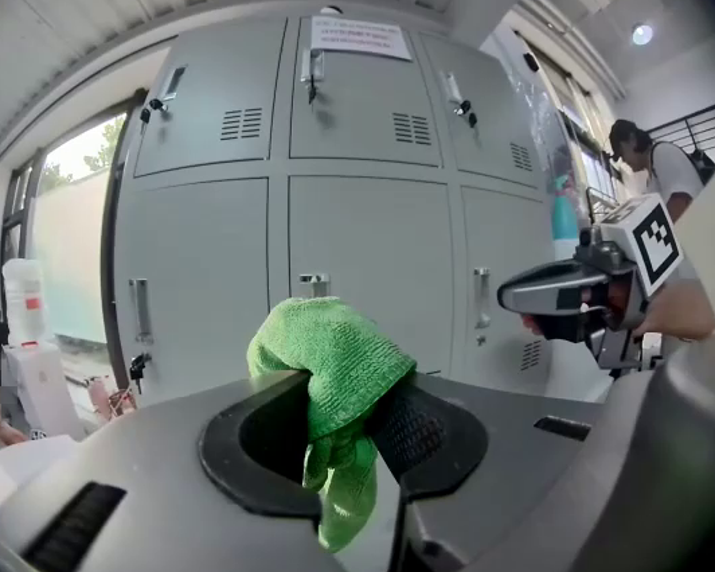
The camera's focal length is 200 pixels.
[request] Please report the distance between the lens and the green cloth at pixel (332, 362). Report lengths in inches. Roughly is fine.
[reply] Its depth is about 3 inches.
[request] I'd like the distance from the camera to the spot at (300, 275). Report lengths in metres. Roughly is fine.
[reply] Its depth is about 0.28 metres.
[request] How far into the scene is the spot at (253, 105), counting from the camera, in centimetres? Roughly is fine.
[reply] It's about 23 centimetres away.
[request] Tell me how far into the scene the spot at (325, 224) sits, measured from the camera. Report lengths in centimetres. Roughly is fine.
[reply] About 28 centimetres from the camera.
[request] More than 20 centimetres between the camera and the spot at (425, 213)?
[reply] yes
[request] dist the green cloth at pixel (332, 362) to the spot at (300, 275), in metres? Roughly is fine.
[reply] Looks like 0.21 metres.
